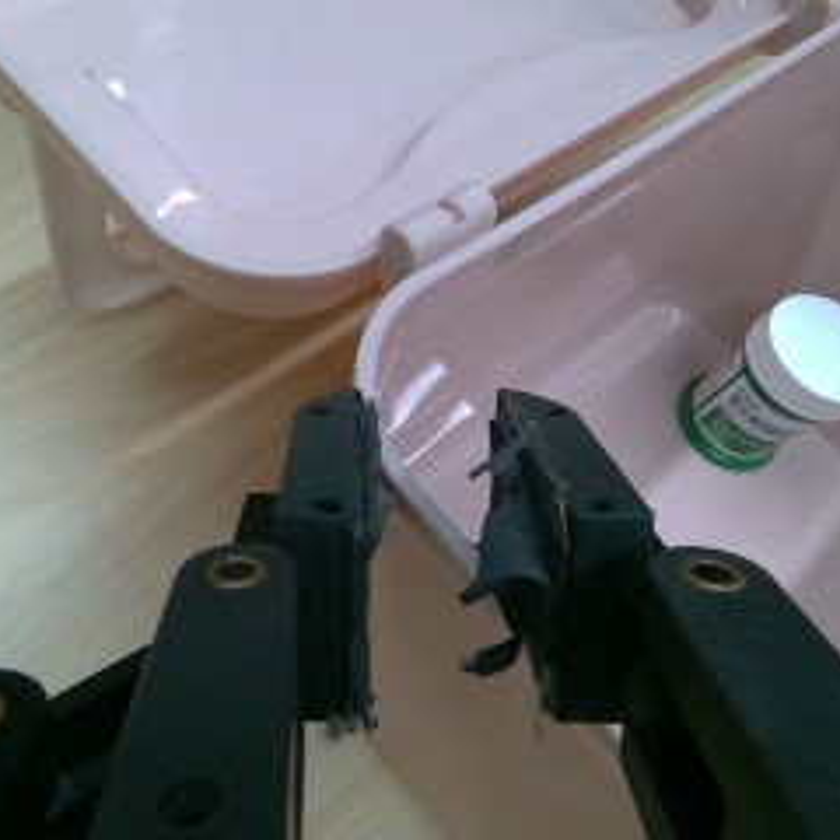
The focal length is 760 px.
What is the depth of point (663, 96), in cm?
19.0
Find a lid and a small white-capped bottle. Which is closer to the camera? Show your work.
Lid: at (260, 124), depth ≈ 18.4 cm
Small white-capped bottle: at (806, 369), depth ≈ 23.1 cm
Depths: 18.4 < 23.1
Closer: lid
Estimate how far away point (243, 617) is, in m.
0.064
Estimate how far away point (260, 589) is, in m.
0.068
